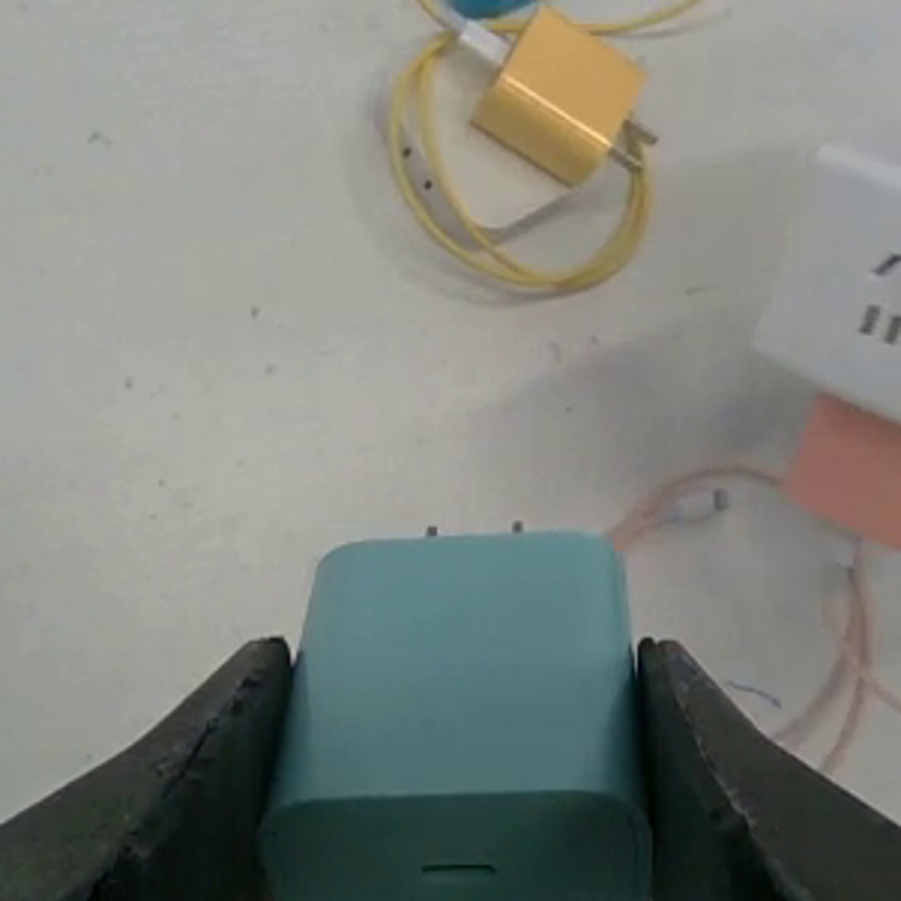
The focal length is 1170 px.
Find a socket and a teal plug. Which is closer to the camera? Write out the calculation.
Socket: at (878, 306), depth ≈ 28.3 cm
Teal plug: at (453, 740), depth ≈ 12.3 cm
Compare the depths: 12.3 < 28.3
Closer: teal plug
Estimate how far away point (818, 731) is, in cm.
40.7
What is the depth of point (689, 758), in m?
0.10
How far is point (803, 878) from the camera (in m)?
0.08
